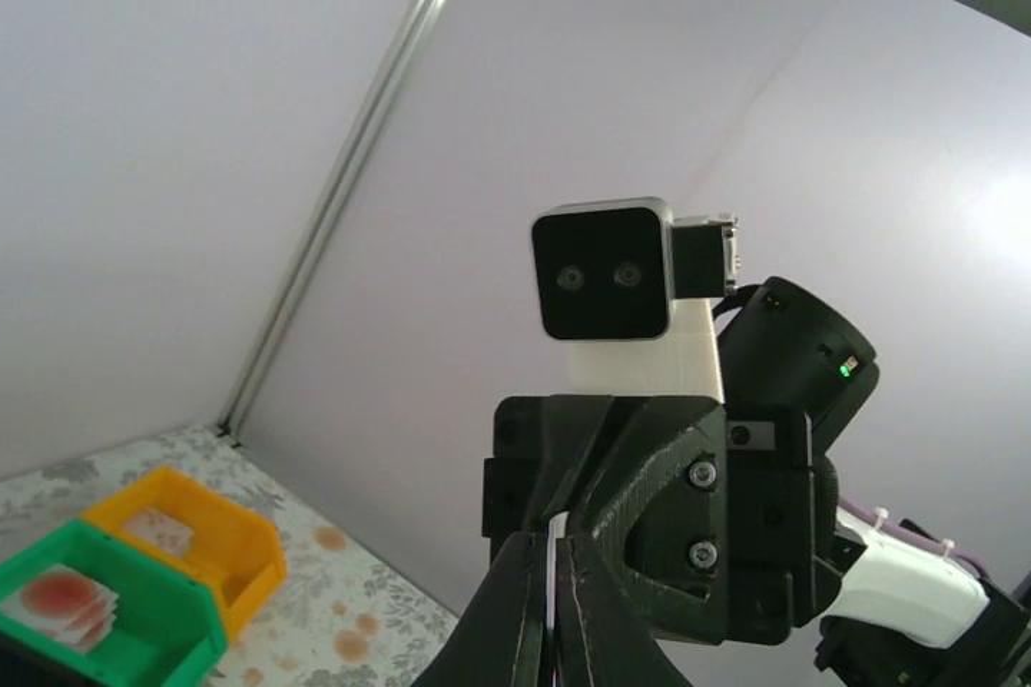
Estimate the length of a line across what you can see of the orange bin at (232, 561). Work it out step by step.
Physical size ≈ 18.5 cm
Edges: (131, 484), (269, 596)
Apparent size = √((269 − 131)² + (596 − 484)²) = 178 px
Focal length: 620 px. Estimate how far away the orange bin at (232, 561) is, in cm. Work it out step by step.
Distance from the camera = focal length × physical size / apparent size = 620 × 18.5 / 178 = 64.4 cm
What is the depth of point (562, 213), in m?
0.19
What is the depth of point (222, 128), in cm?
64.7
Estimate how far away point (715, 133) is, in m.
0.74
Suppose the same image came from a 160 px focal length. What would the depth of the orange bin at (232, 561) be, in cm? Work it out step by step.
Distance from the camera = focal length × physical size / apparent size = 160 × 18.5 / 178 = 16.6 cm
